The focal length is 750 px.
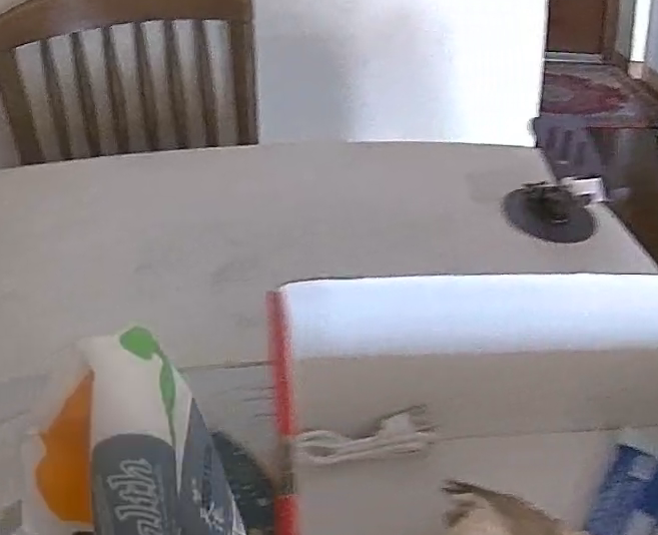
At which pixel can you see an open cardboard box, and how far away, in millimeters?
[512, 335], 378 millimeters

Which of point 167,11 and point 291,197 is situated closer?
point 291,197

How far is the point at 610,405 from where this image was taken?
412 millimetres

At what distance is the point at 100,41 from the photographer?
1236mm

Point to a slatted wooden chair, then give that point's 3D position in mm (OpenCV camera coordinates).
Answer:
(126, 64), at (-343, -369, 1265)

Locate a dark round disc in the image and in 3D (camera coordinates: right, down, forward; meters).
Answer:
(547,214), at (0.188, -0.048, 0.619)

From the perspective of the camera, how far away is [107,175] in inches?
26.23

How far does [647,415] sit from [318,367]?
0.209m

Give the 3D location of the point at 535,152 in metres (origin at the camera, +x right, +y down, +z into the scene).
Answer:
(0.207, -0.115, 0.714)

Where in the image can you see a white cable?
[374, 446]

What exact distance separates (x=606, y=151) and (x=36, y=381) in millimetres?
2361

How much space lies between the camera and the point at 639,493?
1.210 ft

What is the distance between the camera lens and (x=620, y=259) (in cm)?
57.5

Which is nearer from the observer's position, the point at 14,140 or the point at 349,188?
the point at 349,188

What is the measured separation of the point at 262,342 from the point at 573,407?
7.96 inches

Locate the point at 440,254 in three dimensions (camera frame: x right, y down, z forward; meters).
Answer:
(0.086, -0.011, 0.569)

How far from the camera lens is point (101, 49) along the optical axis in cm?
124.4

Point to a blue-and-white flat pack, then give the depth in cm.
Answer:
(632, 495), 36.7 cm

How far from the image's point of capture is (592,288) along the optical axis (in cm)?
36.5

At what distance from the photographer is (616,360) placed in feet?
1.287

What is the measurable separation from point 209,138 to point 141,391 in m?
1.231

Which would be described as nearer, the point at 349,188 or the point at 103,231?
the point at 103,231

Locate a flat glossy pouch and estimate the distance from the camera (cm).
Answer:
[136,485], 12.7 cm
